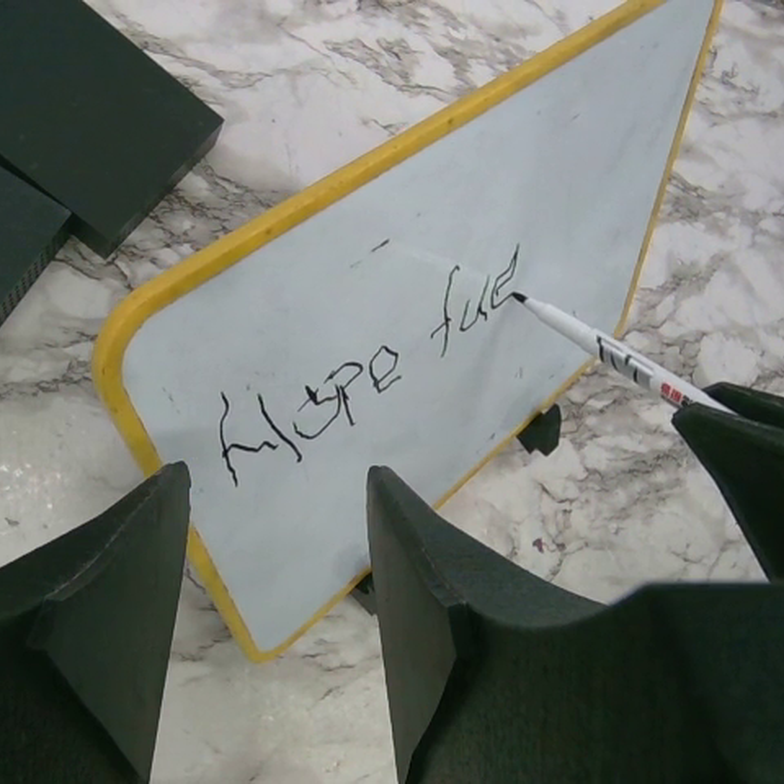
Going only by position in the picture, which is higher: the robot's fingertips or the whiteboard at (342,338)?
the whiteboard at (342,338)

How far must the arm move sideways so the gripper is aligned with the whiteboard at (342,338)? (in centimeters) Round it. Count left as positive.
-2

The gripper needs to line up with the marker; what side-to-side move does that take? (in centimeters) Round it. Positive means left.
-13

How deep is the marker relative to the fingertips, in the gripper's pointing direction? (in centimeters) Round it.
9

